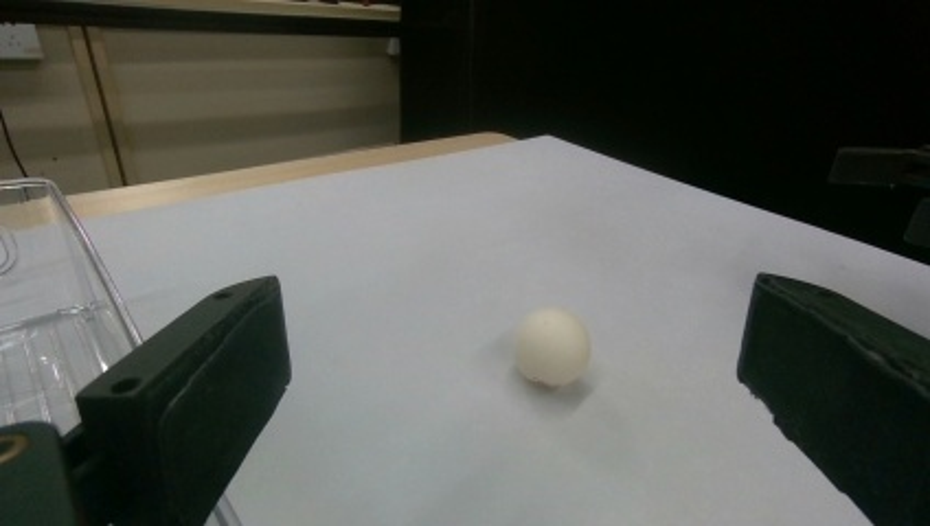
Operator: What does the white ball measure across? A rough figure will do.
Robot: Around 35 mm, I'd say.
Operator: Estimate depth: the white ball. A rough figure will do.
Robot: That's 228 mm.
